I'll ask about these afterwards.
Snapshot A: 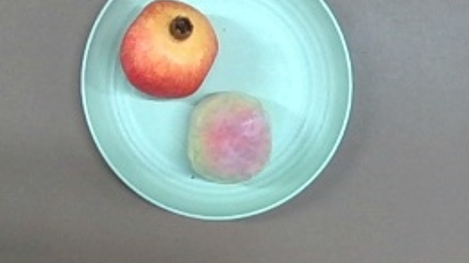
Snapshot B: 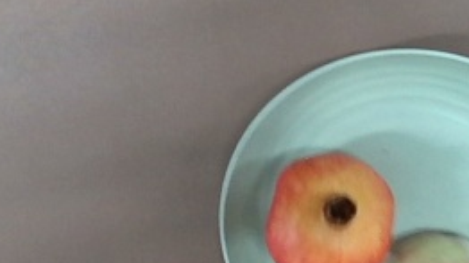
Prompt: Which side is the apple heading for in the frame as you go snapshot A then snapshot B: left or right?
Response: right

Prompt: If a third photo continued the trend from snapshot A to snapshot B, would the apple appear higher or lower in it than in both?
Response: lower

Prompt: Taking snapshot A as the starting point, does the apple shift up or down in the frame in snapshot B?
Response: down

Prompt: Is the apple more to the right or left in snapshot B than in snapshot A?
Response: right

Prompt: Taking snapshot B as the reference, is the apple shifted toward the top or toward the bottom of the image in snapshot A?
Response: toward the top

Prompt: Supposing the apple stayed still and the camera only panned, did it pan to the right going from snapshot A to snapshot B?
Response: no

